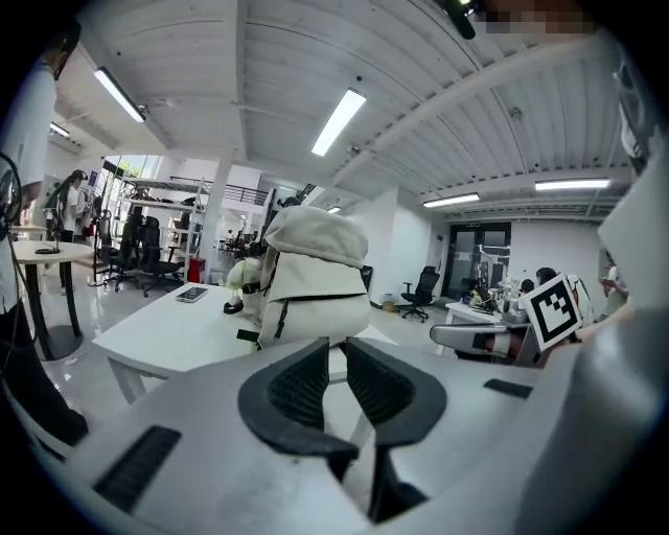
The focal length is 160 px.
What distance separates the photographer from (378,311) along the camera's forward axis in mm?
3211

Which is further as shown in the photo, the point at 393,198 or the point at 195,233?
the point at 393,198

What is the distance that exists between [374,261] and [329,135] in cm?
277.3

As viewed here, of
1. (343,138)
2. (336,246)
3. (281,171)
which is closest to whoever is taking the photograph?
(336,246)

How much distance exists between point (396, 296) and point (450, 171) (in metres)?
2.884

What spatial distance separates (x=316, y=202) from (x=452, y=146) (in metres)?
3.768

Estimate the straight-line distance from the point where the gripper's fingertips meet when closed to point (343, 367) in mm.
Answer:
283

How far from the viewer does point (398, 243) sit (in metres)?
3.476

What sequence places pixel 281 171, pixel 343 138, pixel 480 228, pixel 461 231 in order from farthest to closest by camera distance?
1. pixel 461 231
2. pixel 480 228
3. pixel 281 171
4. pixel 343 138

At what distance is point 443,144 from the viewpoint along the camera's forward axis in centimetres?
173.6

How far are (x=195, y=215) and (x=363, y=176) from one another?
3.489m

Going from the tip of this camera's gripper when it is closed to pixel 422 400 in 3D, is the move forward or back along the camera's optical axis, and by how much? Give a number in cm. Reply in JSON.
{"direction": "back", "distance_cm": 7.2}

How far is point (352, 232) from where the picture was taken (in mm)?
439

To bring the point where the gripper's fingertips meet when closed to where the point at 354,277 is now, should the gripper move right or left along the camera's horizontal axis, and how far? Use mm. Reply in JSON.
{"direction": "right", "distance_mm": 45}

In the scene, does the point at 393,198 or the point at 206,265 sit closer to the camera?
the point at 206,265

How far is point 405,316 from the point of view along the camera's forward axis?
9.887 feet

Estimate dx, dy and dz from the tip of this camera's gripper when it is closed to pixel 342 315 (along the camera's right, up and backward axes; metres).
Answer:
(0.007, -0.066, -0.246)

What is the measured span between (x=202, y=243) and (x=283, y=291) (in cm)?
330.7

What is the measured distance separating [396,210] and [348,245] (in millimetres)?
3426

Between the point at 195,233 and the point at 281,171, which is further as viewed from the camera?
the point at 281,171

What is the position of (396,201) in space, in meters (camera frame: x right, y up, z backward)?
(1.393, 1.439, -3.343)

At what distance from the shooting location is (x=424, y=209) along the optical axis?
381.1cm

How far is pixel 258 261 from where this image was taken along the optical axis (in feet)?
1.378

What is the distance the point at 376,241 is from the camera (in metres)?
3.737

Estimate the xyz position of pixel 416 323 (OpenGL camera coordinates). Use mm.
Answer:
(1577, -1169, -2781)

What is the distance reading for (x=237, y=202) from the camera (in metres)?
3.998

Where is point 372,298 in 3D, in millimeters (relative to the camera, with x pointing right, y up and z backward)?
(862, -811, -3590)
